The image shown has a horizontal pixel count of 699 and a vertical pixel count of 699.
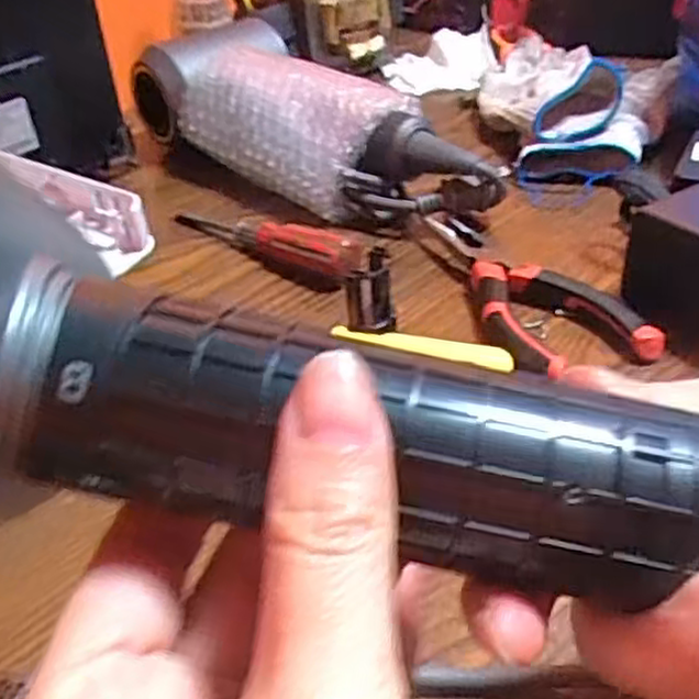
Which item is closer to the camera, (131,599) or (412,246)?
(131,599)

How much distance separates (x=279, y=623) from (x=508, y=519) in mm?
40

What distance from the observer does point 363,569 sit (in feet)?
0.344

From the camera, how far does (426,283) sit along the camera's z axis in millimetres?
432

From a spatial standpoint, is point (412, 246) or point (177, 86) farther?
point (177, 86)

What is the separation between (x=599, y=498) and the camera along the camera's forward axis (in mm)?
118

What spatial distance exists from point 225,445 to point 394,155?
35.2 cm

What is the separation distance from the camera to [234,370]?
0.142 metres

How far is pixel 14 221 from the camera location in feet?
1.453

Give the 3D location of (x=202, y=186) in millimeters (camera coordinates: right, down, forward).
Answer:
(-98, -109, 546)

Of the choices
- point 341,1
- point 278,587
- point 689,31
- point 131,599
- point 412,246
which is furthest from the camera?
point 341,1

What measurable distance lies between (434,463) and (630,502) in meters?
0.030

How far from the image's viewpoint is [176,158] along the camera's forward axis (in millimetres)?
563

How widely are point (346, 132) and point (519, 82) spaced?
210 millimetres

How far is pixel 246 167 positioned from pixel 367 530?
44.0cm

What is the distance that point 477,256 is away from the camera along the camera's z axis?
1.392 ft

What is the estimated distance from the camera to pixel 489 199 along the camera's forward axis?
1.551 ft

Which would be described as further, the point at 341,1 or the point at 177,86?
the point at 341,1

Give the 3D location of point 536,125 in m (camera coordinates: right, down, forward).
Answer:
(0.125, -0.149, 0.531)

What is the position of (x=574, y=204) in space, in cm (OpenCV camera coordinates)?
(14.4, -9.2, 50.6)

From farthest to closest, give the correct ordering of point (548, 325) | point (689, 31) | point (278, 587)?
point (689, 31) → point (548, 325) → point (278, 587)

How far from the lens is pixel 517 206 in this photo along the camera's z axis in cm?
49.9

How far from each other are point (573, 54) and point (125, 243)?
422 mm
